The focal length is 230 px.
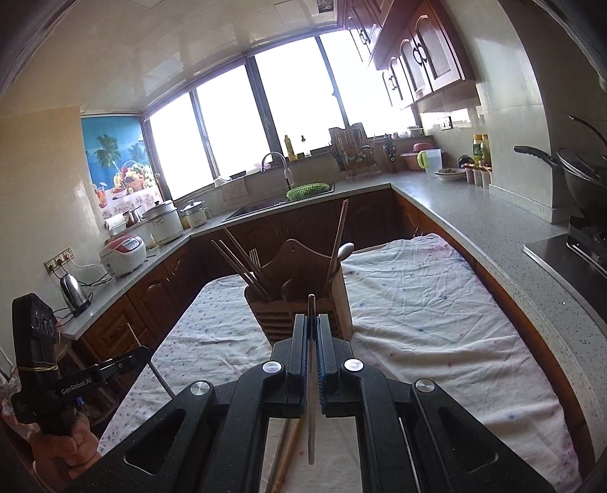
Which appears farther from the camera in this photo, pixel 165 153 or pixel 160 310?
pixel 165 153

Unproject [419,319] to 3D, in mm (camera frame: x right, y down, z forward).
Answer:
(188, 102, 353)

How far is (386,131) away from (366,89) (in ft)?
1.360

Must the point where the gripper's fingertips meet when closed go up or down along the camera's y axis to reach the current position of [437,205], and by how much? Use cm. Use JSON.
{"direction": "up", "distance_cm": 21.7}

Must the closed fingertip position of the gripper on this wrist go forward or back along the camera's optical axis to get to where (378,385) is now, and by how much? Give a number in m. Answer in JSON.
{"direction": "back", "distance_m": 0.060}

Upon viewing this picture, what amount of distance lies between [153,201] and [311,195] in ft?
4.975

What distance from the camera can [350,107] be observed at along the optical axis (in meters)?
1.617

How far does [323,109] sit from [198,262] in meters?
1.548

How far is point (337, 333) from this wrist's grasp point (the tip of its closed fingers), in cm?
21.2

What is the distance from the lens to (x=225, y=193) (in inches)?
70.54

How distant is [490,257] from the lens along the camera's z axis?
13.61 inches

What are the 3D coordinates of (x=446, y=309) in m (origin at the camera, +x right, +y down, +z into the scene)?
(0.242, 0.088, 0.351)

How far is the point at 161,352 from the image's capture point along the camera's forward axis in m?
0.440

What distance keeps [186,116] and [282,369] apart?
2.351 metres

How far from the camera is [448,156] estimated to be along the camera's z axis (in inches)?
51.32

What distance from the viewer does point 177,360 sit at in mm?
407

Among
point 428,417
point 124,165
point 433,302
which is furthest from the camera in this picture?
point 124,165

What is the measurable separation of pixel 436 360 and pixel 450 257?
0.983ft

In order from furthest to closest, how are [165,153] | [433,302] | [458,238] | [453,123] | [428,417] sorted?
1. [165,153]
2. [453,123]
3. [458,238]
4. [433,302]
5. [428,417]

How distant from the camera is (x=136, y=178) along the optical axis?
1.597 metres

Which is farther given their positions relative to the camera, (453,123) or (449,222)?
(453,123)

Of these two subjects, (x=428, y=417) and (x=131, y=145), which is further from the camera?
(x=131, y=145)

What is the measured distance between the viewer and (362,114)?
1.642m

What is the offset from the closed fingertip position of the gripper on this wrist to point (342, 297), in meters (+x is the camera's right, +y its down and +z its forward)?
(0.050, 0.019, 0.209)

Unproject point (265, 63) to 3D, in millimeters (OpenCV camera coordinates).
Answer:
(-357, -1655, 1428)

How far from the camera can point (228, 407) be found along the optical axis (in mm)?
64

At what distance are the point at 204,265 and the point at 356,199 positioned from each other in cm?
111.9
